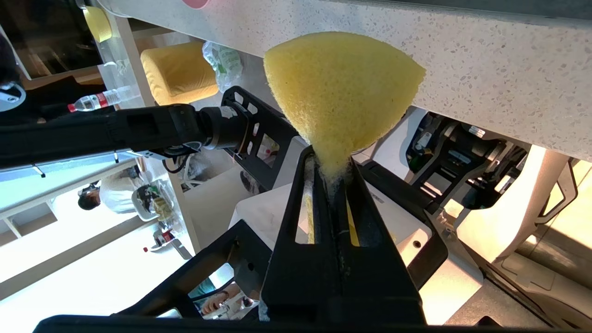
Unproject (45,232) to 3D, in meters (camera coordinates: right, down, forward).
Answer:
(-2.947, 0.753, 3.459)

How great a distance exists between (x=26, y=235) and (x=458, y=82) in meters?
4.650

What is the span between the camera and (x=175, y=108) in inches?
20.42

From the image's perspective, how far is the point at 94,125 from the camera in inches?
17.14

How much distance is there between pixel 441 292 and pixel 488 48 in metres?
0.321

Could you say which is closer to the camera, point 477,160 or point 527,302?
point 527,302

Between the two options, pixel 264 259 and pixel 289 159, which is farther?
pixel 289 159

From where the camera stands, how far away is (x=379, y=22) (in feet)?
1.081

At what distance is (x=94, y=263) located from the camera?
3.119 m

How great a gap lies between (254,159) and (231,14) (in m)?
0.278

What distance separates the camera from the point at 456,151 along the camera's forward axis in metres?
0.946

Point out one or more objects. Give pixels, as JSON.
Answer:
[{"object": "sponge", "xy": [340, 87]}]

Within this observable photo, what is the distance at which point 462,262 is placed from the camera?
0.393m

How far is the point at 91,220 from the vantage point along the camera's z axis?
3586 mm

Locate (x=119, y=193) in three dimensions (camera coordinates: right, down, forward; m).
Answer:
(-1.809, 0.255, 3.018)

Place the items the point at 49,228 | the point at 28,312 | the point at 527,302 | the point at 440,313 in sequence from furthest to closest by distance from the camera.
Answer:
the point at 49,228, the point at 28,312, the point at 440,313, the point at 527,302

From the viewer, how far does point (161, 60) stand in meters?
1.964

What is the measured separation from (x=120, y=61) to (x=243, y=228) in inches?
43.93
